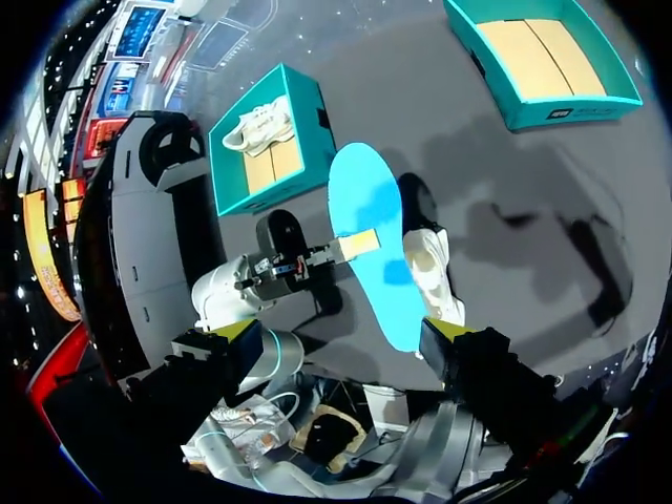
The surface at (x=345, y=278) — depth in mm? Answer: 570 millimetres
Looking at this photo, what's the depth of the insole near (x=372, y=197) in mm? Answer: 247 millimetres
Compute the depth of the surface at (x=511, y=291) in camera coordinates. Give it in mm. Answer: 359 millimetres
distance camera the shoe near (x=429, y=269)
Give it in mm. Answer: 410 millimetres
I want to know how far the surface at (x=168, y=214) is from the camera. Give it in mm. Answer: 1973 millimetres
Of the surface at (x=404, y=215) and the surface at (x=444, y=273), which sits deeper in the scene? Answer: the surface at (x=404, y=215)
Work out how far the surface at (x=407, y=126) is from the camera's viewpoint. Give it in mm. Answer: 417 millimetres
